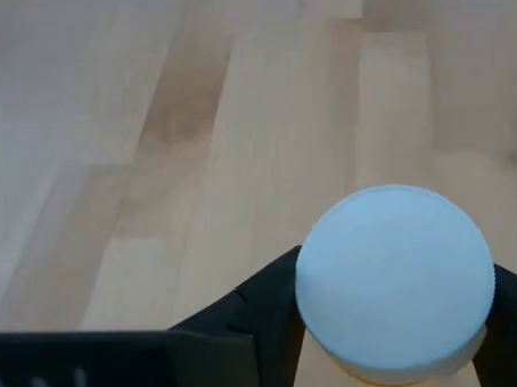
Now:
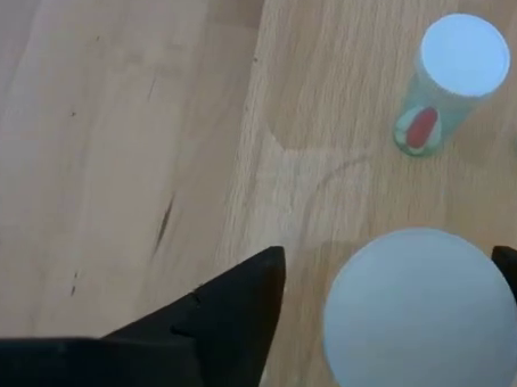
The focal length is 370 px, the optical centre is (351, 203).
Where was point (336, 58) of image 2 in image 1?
out of view
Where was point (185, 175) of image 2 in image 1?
out of view
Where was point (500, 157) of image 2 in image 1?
out of view
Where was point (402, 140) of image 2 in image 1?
out of view
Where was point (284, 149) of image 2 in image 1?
out of view
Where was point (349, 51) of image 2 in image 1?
out of view
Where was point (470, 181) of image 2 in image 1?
out of view
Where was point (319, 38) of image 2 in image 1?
out of view
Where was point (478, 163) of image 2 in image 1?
out of view
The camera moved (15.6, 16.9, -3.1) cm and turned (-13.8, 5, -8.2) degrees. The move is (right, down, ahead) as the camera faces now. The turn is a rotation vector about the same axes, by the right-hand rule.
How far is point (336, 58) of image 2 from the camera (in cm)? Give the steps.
In image 1: out of view, so can't triangulate
Depth by eye ~ 17.1 cm
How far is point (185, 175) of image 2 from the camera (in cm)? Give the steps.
In image 1: out of view, so can't triangulate
Depth by eye ~ 20.1 cm
